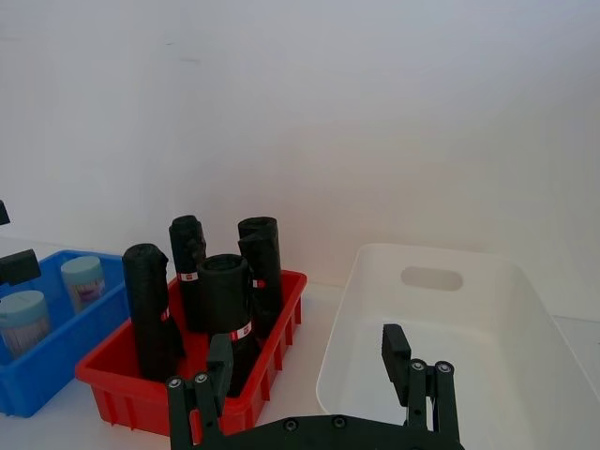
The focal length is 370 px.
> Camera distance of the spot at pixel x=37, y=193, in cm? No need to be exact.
73 cm
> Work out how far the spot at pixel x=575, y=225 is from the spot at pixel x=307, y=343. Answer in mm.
382 mm
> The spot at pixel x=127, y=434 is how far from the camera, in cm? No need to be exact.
36 cm
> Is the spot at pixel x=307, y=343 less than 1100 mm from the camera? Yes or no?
yes
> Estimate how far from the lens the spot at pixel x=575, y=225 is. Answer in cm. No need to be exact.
48 cm
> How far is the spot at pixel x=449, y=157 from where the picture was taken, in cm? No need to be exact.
49 cm
